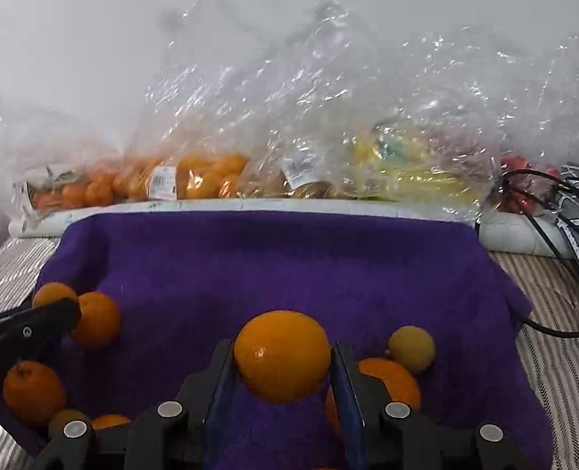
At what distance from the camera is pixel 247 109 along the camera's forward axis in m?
0.32

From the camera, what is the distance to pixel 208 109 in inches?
12.78

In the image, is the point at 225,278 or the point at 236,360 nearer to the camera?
the point at 236,360

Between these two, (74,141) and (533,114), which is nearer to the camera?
(533,114)

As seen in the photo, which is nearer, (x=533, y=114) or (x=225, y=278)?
(x=225, y=278)

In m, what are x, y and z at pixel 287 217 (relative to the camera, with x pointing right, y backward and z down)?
(-0.001, -0.234, -0.012)

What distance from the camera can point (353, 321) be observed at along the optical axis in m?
0.18

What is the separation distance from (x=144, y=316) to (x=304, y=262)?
0.12m

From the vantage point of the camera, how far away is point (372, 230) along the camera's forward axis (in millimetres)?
218

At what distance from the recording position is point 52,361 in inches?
6.82

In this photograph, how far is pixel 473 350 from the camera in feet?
0.45

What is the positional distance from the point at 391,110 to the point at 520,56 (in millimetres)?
190

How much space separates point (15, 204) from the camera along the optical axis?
1.067ft

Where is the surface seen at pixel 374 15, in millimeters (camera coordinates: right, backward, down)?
(95, -290, -249)

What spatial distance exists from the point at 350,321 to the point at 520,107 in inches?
11.33

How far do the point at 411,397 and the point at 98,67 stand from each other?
20.06 inches

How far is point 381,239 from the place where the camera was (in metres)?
0.22
